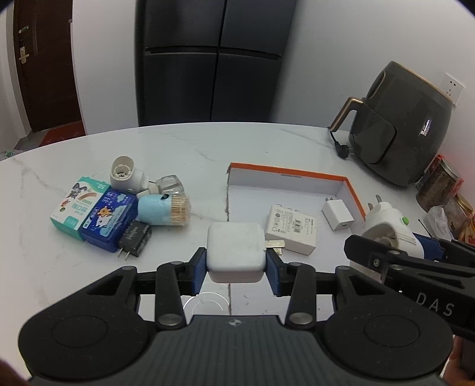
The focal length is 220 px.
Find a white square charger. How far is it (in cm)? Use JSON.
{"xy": [234, 249], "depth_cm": 14.0}
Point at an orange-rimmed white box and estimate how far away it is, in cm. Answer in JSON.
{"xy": [284, 174], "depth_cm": 37.7}
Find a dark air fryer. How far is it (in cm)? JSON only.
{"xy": [398, 125], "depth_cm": 38.9}
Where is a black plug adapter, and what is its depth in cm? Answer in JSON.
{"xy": [133, 237], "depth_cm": 26.9}
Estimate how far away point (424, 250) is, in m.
0.130
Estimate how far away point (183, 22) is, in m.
0.819
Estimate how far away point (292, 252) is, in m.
0.312
